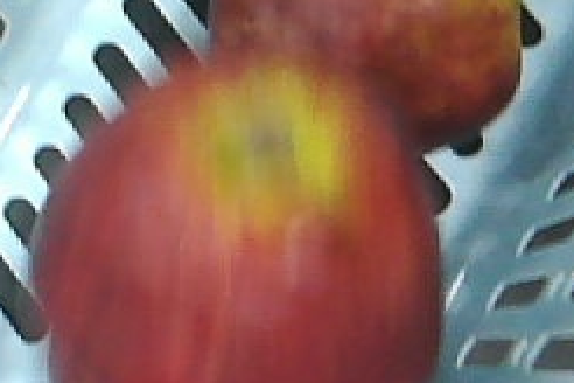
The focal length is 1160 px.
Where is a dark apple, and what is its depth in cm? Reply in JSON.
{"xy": [234, 272], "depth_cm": 20.1}
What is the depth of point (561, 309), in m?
0.248
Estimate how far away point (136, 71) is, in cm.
35.0
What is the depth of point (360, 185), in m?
0.207
